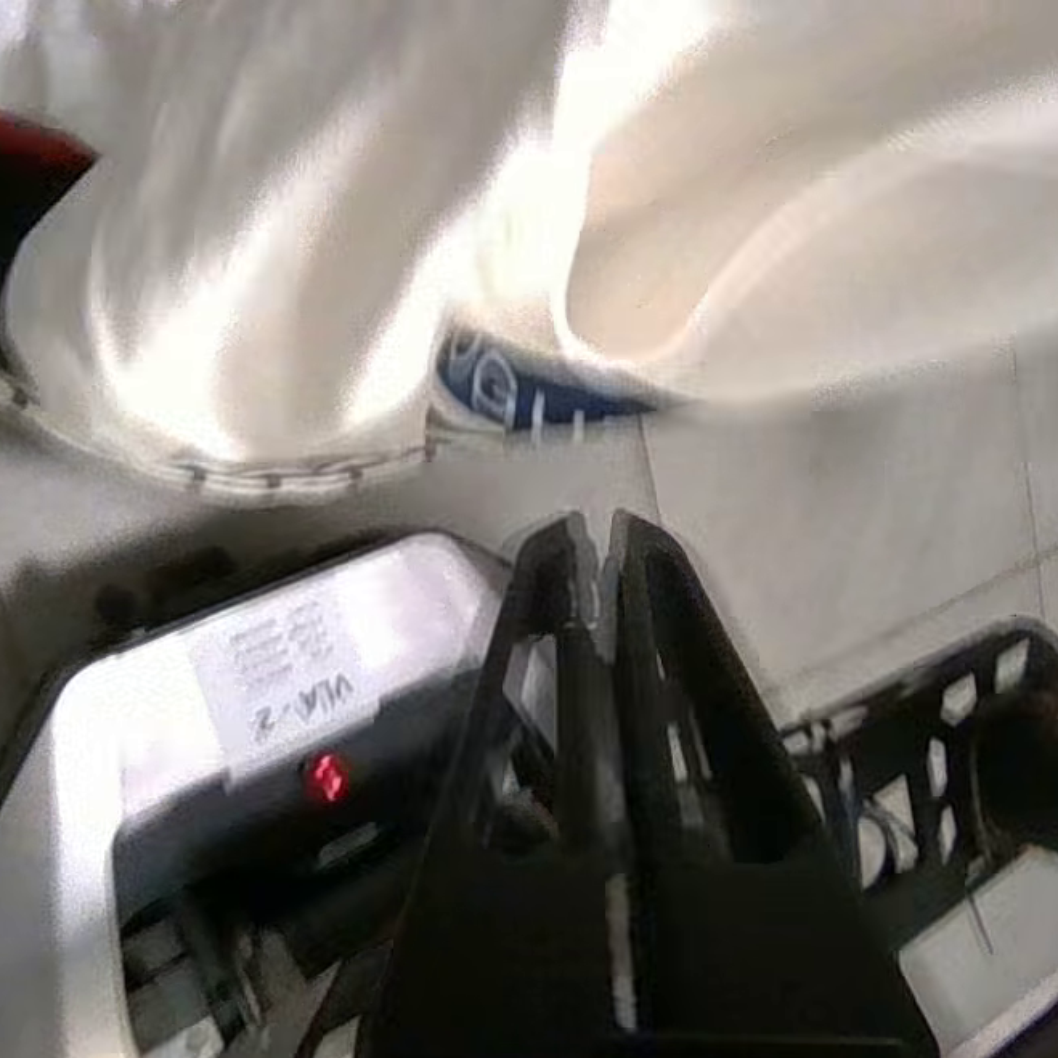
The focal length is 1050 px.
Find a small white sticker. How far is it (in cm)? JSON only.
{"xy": [270, 652], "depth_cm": 60.2}
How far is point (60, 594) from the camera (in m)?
0.735
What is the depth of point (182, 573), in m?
0.773
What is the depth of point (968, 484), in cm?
125.6
